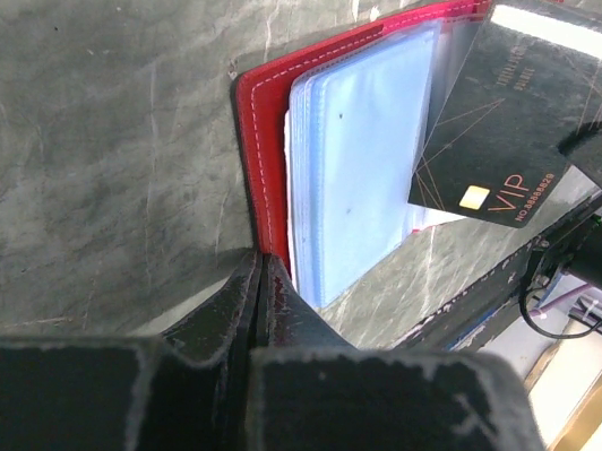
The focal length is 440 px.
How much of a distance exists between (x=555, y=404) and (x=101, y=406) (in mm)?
1005

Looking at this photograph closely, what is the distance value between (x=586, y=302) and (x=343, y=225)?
76.0 cm

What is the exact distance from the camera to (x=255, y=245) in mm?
152

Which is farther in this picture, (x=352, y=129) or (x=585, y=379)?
(x=585, y=379)

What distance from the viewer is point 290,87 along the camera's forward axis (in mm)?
121

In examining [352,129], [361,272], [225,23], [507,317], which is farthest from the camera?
[507,317]

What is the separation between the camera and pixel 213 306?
0.10 meters

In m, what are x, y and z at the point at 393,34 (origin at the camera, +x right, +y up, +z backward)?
(0.029, 0.061, -0.140)

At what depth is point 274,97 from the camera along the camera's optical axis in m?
0.12

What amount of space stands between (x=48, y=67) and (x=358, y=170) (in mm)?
95

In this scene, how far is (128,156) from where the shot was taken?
10.6cm

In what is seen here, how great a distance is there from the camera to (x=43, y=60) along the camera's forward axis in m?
0.08

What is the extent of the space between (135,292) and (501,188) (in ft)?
0.47

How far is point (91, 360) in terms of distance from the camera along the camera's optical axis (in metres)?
0.03

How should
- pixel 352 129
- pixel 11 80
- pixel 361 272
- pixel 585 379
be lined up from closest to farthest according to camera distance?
pixel 11 80
pixel 352 129
pixel 361 272
pixel 585 379

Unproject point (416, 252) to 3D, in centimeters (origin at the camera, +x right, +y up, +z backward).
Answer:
(6.3, -1.5, -24.3)

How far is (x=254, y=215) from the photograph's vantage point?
14.5cm

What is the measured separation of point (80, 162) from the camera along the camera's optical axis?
3.87 inches

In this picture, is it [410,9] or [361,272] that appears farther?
[361,272]

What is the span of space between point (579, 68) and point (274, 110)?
0.340 ft

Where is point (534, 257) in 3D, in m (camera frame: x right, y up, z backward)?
(0.209, -0.028, -0.404)

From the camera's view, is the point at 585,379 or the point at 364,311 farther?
the point at 585,379
